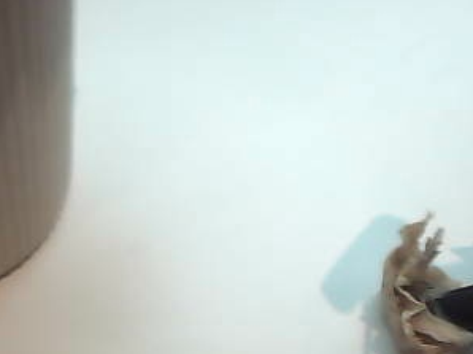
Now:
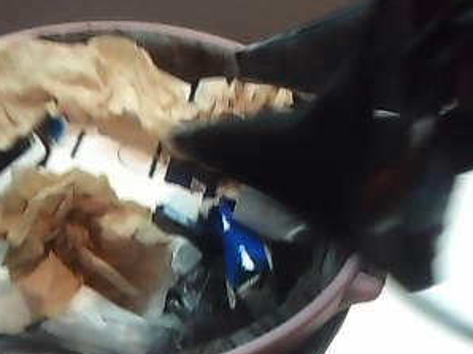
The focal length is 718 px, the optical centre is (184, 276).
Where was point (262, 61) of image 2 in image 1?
out of view
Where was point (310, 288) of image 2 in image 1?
out of view
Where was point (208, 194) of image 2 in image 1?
out of view
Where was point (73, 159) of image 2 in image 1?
out of view
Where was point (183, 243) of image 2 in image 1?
out of view
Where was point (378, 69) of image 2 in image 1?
moved
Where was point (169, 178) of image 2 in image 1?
out of view
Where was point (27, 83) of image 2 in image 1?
out of view
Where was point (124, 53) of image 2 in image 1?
out of view
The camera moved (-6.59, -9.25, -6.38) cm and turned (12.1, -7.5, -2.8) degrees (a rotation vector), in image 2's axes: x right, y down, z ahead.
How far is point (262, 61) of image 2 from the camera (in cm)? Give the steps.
Same point in image 1: out of view, so can't triangulate
Depth by eye: about 28.4 cm
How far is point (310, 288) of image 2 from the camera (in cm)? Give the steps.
Same point in image 1: out of view, so can't triangulate
Depth by eye: about 30.3 cm
